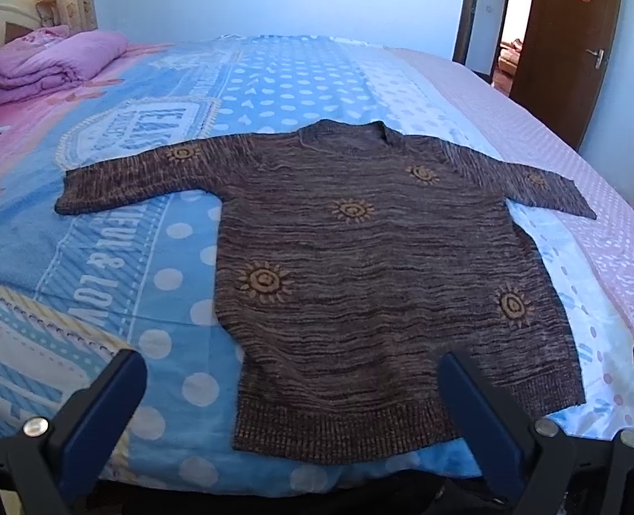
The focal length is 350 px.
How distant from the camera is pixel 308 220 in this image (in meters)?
0.407

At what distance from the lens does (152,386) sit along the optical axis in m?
0.249

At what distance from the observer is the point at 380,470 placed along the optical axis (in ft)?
0.796

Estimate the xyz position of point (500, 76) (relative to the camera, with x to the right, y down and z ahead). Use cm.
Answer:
(234.5, -222.6, 351.2)

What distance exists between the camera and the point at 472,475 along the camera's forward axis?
0.241m

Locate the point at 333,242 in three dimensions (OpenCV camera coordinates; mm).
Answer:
(18, -16, 383)

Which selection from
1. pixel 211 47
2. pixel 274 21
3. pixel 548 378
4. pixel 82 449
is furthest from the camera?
pixel 274 21

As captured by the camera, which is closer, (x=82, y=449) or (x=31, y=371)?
(x=82, y=449)

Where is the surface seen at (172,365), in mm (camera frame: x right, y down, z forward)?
(-119, 92, 265)

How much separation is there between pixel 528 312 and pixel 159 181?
490 mm

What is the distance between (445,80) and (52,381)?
1.242m

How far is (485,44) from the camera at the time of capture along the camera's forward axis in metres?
3.174

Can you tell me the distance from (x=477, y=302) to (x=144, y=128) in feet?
1.985

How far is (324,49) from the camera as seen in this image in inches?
45.24

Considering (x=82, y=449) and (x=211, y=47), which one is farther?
(x=211, y=47)

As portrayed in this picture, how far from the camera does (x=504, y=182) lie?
53.3 centimetres

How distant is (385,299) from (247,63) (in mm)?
885

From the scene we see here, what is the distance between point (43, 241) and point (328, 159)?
413 mm

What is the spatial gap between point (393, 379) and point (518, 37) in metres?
4.647

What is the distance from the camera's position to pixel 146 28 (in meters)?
1.742

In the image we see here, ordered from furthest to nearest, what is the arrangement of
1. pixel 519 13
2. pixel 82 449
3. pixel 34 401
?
1. pixel 519 13
2. pixel 34 401
3. pixel 82 449

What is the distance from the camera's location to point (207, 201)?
41.5 cm

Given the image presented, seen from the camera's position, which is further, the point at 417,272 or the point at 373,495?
the point at 417,272
